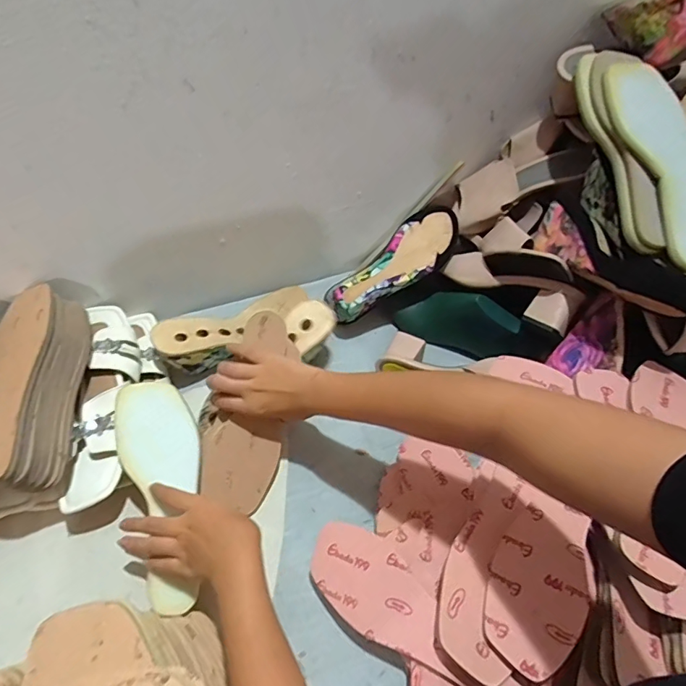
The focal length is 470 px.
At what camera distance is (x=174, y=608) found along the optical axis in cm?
47.0

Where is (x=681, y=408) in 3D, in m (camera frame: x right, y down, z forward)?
(0.362, 0.070, 0.502)

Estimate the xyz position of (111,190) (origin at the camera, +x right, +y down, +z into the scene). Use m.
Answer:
(-0.257, -0.169, 0.522)

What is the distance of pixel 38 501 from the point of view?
0.529m

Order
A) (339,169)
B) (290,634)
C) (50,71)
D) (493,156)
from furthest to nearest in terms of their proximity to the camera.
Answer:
(493,156)
(339,169)
(290,634)
(50,71)

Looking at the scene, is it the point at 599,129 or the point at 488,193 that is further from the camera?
the point at 488,193

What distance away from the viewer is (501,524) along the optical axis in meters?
0.466

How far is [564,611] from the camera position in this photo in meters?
0.420

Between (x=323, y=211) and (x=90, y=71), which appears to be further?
(x=323, y=211)

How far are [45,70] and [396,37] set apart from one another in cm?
35.1

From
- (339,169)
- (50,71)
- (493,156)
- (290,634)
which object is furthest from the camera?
(493,156)

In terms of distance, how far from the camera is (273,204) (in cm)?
62.9

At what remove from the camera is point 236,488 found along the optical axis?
0.546 meters

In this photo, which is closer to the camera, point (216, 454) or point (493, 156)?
point (216, 454)

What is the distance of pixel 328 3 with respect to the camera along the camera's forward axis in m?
0.460

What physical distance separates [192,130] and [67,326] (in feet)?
0.912

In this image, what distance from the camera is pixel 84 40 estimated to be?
0.418m

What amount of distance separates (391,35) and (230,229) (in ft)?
0.986

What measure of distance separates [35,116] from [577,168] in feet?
2.075

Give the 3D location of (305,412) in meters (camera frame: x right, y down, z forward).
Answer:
(-0.041, 0.074, 0.505)

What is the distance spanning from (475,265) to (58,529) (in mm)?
616

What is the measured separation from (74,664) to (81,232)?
17.45 inches

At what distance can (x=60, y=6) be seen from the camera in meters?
0.395
